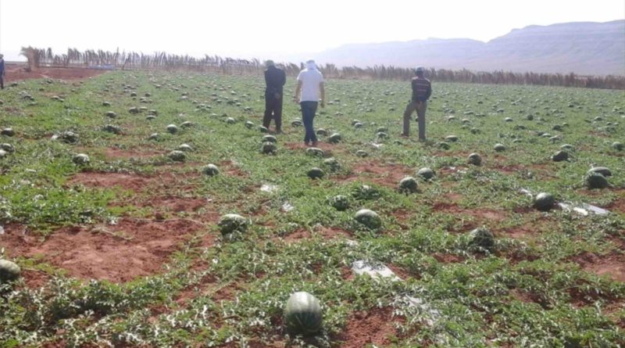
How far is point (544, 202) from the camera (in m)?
8.031
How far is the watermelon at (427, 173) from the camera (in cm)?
993.0
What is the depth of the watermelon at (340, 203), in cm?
779.7
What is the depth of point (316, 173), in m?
9.664
